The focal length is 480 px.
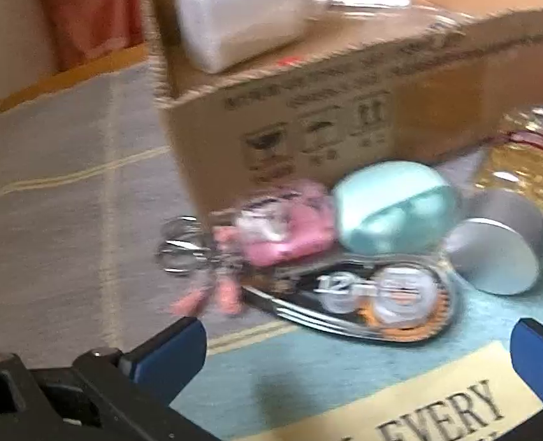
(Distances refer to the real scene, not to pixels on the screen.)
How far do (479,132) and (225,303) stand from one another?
161mm

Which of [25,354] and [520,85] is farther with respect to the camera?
[520,85]

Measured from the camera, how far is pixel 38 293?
22.4 centimetres

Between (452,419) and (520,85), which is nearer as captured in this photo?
(452,419)

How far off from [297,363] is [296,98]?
4.16 inches

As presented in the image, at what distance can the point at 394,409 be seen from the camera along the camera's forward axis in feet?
0.51

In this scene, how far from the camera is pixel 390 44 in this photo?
188 mm

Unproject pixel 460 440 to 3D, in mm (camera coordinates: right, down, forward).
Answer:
(62, 77, 142)

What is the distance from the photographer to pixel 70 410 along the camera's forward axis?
89 mm

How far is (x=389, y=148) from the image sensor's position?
0.23 metres

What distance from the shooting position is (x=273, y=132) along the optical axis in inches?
7.80

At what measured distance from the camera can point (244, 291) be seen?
19.7 cm

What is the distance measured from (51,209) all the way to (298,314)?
0.17 meters

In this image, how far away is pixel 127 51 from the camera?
43.7 centimetres

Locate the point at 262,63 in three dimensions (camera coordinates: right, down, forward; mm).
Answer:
(-9, -113, 331)

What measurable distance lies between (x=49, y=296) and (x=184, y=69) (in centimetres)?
19.8

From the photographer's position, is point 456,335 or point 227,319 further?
point 227,319
